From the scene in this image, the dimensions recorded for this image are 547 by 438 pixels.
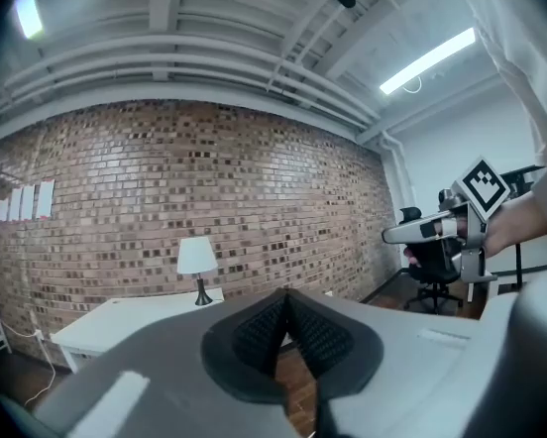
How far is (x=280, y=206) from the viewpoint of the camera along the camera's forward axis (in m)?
1.320

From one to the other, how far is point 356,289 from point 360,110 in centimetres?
249.9

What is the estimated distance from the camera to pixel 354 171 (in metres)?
1.931

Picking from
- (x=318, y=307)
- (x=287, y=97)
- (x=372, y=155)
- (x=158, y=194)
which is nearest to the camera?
(x=318, y=307)

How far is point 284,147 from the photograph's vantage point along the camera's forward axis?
1.455 meters

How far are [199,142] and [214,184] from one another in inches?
15.75

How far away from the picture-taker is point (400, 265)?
2229mm

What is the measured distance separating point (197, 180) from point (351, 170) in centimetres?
192.0

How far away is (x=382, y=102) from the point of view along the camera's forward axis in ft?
5.883

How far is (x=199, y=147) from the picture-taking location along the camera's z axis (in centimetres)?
109.1

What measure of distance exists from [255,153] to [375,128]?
1.988m

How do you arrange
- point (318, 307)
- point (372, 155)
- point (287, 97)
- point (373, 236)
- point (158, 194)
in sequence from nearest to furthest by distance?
point (318, 307) → point (158, 194) → point (287, 97) → point (373, 236) → point (372, 155)

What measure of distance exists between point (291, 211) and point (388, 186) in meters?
2.441

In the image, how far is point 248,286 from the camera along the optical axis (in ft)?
3.581

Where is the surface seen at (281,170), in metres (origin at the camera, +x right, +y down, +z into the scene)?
(0.078, -0.461, 1.388)

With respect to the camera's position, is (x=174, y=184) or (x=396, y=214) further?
(x=396, y=214)

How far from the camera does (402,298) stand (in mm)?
1423

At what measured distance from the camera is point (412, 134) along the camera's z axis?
5.733 ft

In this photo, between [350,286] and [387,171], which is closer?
[350,286]

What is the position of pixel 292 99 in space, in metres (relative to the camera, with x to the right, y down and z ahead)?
(0.234, -1.584, 1.648)

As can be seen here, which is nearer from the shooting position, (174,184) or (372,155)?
(174,184)

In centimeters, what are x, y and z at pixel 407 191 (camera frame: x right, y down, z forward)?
(227.3, -46.0, 196.7)

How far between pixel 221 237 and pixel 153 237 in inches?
18.88
